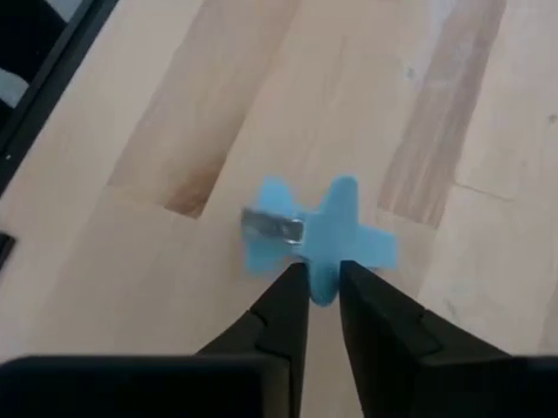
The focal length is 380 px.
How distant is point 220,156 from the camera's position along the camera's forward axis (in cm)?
17.1

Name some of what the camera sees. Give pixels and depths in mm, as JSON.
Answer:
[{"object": "blue staple remover", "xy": [317, 233], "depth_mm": 134}]

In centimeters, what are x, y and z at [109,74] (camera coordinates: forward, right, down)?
(18.8, -8.4, -6.7)

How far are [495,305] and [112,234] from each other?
0.160 meters

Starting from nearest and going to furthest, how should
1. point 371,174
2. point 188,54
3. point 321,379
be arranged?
point 321,379
point 371,174
point 188,54

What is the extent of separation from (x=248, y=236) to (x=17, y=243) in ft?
0.341

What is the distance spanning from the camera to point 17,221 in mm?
170

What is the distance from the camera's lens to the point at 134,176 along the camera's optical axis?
17.2cm

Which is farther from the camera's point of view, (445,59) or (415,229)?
(445,59)

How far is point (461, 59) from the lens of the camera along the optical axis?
0.577 feet

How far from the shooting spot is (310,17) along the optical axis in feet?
0.620

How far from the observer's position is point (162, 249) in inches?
6.34

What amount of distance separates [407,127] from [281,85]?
0.061 m

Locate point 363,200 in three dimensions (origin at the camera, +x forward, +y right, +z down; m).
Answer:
(0.160, 0.036, -0.004)

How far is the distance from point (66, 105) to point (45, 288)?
8.8 cm

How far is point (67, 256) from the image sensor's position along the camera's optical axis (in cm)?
16.4

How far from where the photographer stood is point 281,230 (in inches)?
5.58
